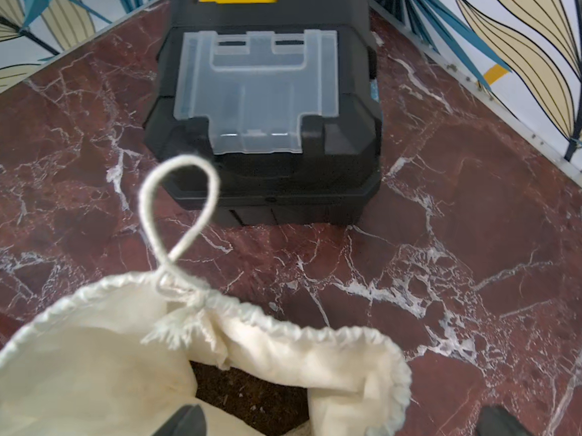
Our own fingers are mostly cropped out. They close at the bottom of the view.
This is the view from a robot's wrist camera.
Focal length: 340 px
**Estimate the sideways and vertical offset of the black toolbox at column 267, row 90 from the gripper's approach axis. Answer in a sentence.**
Move 60 mm left and 59 mm up.

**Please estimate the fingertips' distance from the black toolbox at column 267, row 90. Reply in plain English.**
Distance from the fingertips to the black toolbox at column 267, row 90: 241 mm.

